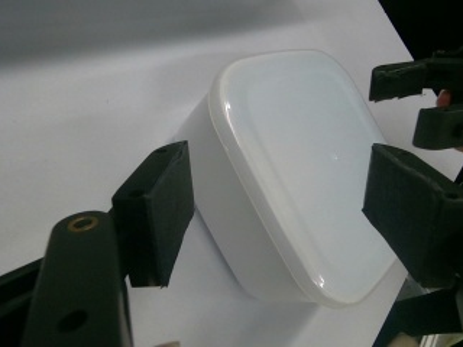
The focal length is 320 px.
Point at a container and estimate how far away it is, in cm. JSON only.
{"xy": [292, 145], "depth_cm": 14.6}
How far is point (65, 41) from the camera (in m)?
0.161
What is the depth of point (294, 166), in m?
0.142
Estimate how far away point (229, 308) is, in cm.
16.7
